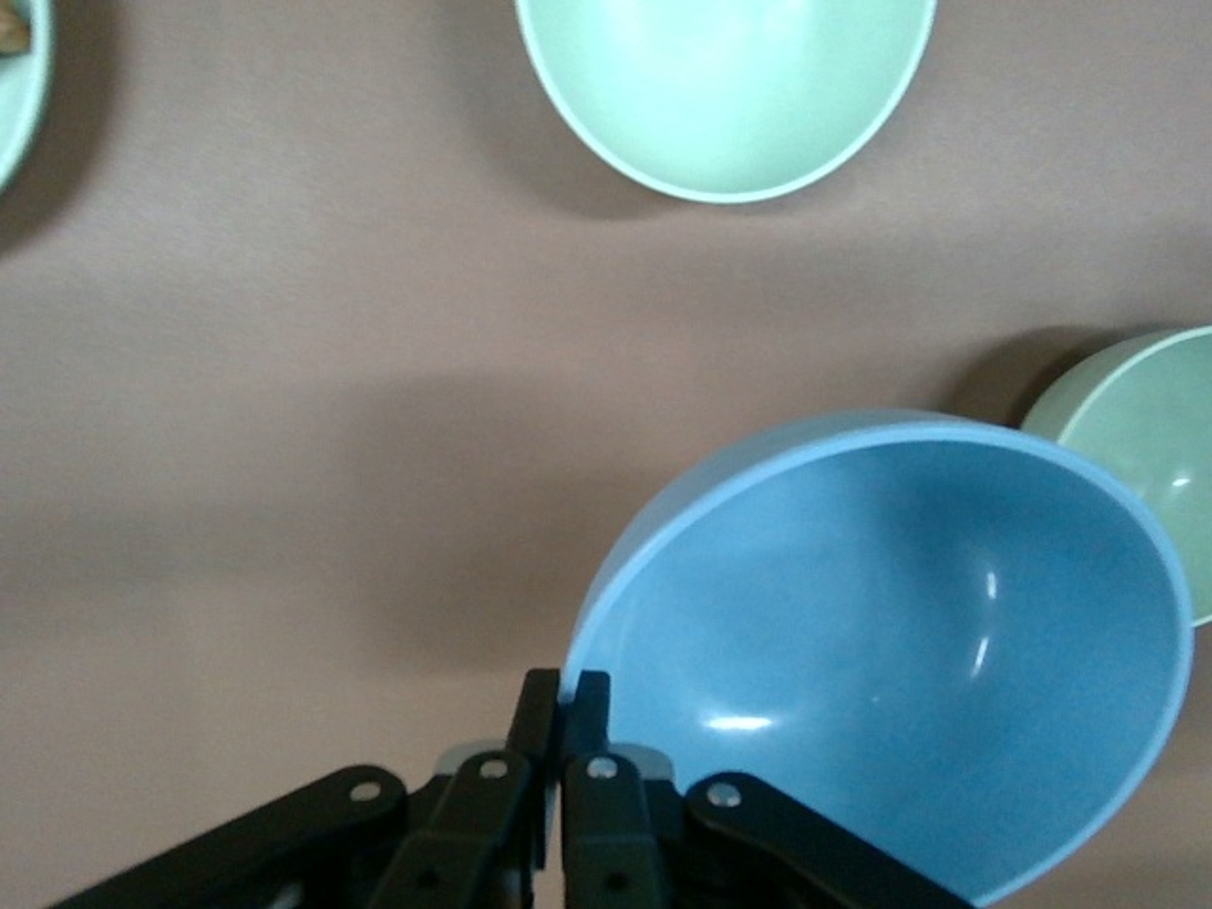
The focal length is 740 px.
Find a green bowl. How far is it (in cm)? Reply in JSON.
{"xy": [712, 99], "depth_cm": 28.1}
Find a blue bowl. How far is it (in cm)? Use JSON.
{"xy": [906, 616], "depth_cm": 19.3}
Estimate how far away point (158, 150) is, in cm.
27.0
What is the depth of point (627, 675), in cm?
18.5
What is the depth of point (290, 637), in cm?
32.9
